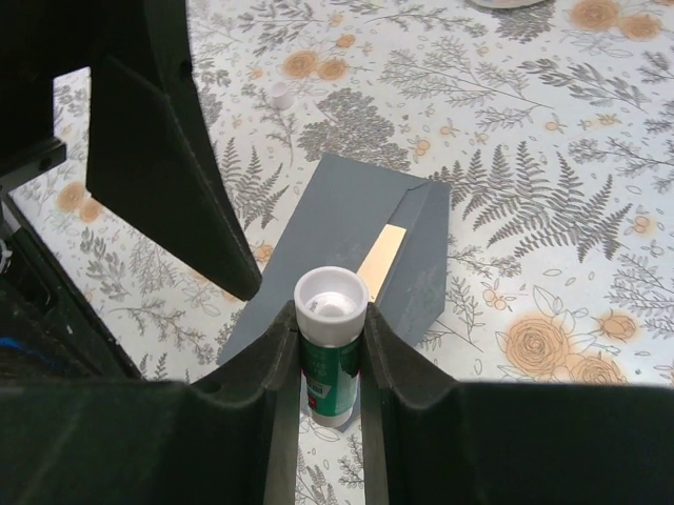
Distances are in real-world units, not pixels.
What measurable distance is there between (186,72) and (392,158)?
0.274 metres

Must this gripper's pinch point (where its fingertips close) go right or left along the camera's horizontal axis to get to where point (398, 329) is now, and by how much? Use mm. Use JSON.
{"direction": "right", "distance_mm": 47}

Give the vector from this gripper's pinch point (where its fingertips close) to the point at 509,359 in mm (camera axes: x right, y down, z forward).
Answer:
(126, 55, 149)

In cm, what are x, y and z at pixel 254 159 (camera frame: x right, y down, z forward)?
(-8.5, -10.0, 42.3)

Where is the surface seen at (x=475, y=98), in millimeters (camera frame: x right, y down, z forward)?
(128, -147, 380)

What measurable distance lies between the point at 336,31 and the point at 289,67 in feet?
0.220

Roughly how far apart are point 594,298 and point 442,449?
0.995ft

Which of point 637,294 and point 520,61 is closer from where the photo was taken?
point 637,294

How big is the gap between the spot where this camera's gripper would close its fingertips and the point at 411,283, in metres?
0.184

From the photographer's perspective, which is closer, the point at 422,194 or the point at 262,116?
the point at 422,194

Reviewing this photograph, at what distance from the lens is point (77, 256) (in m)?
0.441

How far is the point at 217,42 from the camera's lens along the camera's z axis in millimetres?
502

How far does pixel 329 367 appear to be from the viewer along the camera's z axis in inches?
4.82

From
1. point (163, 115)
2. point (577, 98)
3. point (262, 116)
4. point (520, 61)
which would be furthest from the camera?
point (262, 116)

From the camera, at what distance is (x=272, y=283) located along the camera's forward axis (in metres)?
0.368

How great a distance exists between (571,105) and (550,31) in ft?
0.289

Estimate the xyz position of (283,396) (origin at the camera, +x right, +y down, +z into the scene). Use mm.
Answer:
(-12, 30, 89)

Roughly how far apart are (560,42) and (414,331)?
0.995 ft

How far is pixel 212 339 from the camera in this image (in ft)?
1.199

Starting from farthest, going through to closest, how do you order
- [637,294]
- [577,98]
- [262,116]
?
1. [262,116]
2. [577,98]
3. [637,294]

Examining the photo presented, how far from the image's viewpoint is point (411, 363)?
0.091m

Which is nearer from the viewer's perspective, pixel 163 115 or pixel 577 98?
pixel 163 115

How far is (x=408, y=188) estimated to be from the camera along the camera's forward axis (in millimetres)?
365

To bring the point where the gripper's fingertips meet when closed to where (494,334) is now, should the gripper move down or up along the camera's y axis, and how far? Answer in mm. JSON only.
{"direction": "down", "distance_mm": 38}

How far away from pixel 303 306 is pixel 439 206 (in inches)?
10.33

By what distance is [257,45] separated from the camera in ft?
1.579

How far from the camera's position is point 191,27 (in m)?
0.526
